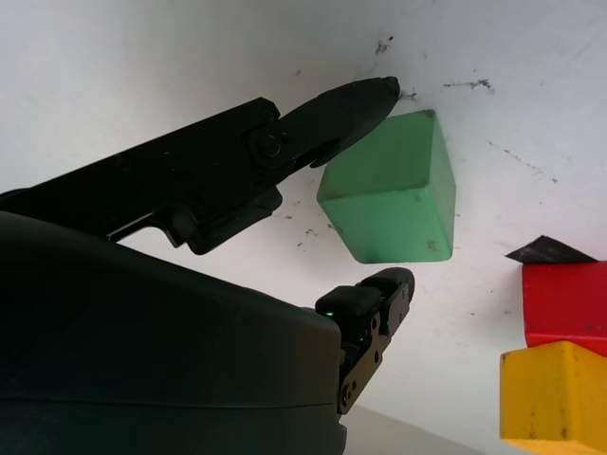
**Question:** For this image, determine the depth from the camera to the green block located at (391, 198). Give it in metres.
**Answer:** 0.141 m

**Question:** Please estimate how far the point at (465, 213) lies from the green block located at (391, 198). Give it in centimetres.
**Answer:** 8.5 cm

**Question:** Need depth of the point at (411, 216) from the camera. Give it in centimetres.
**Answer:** 14.6 cm

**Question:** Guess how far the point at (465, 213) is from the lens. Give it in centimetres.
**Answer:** 20.6 cm

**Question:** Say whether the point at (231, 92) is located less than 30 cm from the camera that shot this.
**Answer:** Yep

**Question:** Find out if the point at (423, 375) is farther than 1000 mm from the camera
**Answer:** Nope

